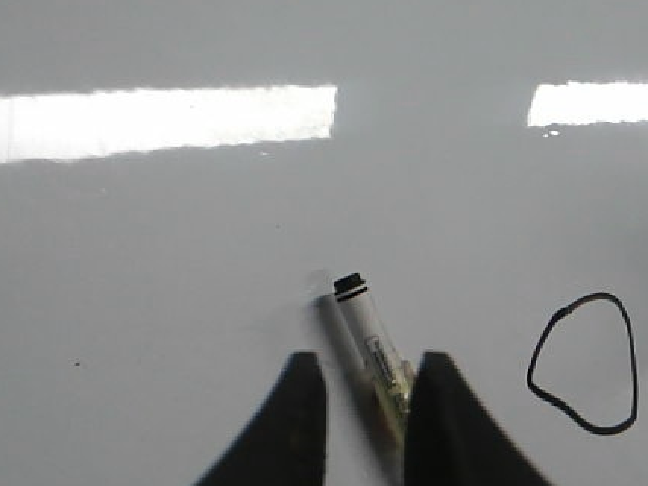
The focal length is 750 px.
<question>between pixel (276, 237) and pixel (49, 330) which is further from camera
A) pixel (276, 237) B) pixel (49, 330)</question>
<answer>A)</answer>
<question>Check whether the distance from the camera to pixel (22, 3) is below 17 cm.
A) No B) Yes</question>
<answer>A)</answer>
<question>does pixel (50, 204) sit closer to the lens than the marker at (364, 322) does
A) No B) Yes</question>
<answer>B)</answer>
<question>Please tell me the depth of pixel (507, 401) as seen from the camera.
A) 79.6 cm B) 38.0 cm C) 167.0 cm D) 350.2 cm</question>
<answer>B)</answer>
